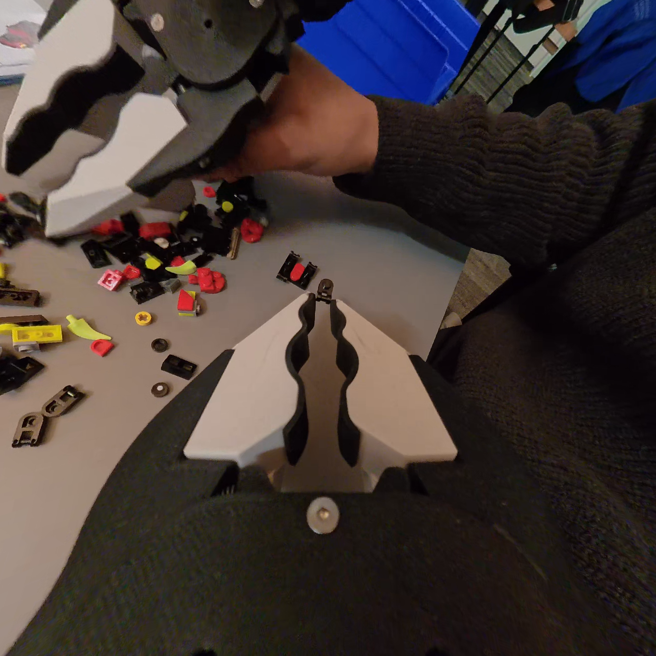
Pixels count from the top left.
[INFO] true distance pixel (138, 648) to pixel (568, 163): 31.0 cm
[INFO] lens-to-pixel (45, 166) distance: 16.6 cm
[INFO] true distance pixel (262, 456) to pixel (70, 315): 14.4 cm
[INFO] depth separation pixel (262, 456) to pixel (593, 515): 6.9 cm
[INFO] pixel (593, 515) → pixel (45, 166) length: 35.5 cm
